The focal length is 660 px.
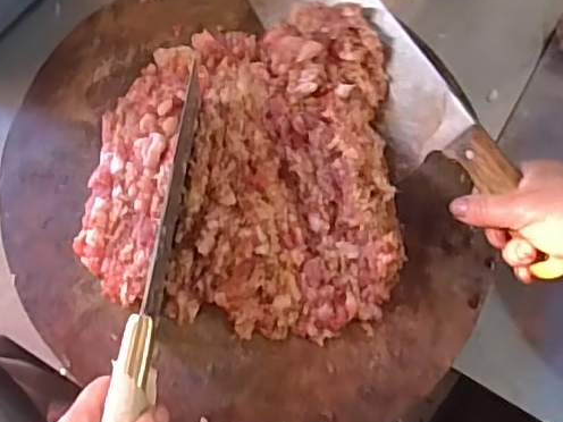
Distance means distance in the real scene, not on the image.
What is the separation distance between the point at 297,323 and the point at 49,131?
0.254 m

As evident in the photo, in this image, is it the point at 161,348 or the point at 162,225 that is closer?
the point at 162,225

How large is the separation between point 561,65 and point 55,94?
47.4cm

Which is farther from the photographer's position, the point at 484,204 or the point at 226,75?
the point at 226,75

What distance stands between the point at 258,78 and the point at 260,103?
23 millimetres

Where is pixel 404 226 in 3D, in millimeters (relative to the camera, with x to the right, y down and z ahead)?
(95, 11, 529)

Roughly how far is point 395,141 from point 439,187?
6.7 centimetres

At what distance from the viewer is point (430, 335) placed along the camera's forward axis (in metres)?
0.502

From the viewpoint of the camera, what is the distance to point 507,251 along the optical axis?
456mm

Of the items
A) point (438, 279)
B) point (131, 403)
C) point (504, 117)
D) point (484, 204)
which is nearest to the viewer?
point (131, 403)

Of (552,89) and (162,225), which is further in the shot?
(552,89)

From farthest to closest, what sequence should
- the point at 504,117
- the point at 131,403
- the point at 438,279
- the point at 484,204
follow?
1. the point at 504,117
2. the point at 438,279
3. the point at 484,204
4. the point at 131,403

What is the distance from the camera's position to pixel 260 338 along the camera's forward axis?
1.594 feet

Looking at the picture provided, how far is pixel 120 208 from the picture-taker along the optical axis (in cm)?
48.9

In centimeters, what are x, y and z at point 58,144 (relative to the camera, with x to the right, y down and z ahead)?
(-18.4, -5.5, 52.4)

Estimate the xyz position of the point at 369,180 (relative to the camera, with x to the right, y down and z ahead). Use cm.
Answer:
(6.2, -2.2, 48.5)

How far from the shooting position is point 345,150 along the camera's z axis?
47.5cm

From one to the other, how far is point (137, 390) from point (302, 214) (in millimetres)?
178

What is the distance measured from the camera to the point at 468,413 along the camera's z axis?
3.294 feet

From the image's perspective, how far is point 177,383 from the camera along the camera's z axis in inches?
18.71

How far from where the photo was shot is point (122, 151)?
1.655 ft

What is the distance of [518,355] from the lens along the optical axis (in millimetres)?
570

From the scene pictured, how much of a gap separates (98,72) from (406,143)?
0.855 ft
